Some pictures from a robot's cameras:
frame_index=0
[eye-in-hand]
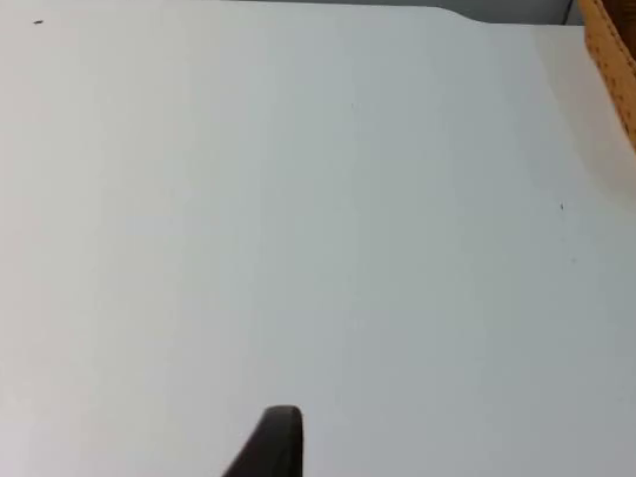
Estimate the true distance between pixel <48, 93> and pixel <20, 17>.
That's roughly 13.6cm.
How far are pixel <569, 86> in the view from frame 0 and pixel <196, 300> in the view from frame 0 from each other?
~42.0cm
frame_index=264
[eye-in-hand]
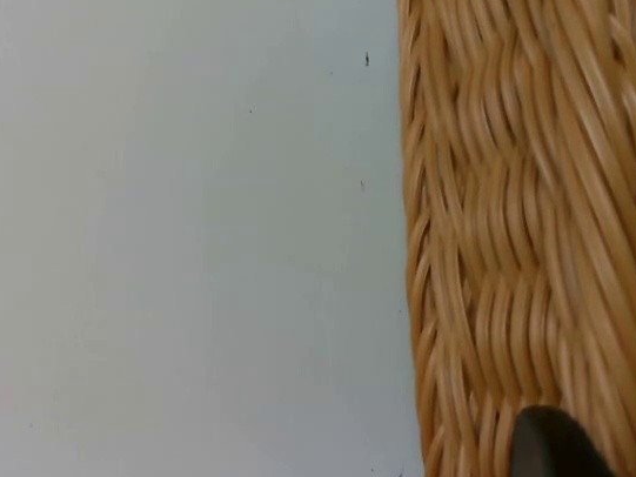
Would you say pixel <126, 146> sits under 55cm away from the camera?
yep
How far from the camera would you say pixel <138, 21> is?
Pixel <138, 21> sits about 26.4cm away.
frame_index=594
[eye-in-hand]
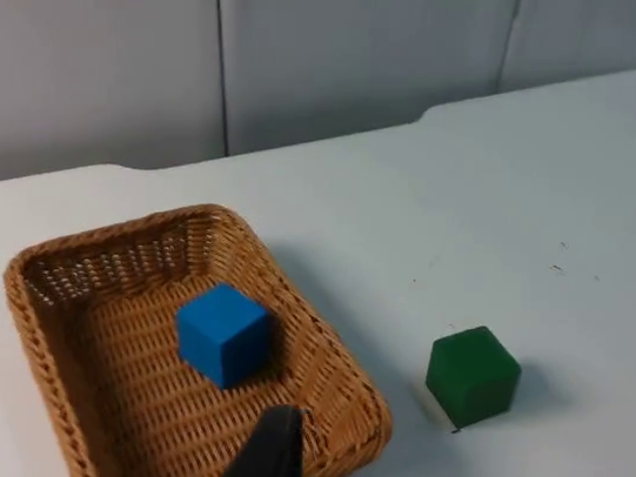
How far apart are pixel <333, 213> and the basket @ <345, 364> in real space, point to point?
Just about 28.3cm.
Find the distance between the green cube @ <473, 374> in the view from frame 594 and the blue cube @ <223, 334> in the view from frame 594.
Around 18.6cm, point to point.
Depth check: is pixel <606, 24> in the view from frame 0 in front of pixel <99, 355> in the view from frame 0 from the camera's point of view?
nope
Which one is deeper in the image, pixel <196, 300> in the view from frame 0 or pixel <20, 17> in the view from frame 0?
Pixel <20, 17> in the view from frame 0 is the more distant one.
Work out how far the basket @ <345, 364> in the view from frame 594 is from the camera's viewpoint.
Estimated at 50.9cm.
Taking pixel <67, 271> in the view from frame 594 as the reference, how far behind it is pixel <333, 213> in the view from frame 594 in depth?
It's 15.8cm farther away.
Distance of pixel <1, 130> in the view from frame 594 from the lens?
Estimated at 79.2cm.
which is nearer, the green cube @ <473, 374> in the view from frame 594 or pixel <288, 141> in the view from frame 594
Looks like the green cube @ <473, 374> in the view from frame 594.
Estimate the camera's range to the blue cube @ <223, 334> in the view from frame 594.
The camera is 53.0cm from the blue cube @ <223, 334> in the view from frame 594.
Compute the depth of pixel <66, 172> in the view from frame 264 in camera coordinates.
It's 24.3cm away.
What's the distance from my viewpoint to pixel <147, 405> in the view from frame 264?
Depth: 24.8cm.
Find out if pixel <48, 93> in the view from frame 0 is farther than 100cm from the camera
nope
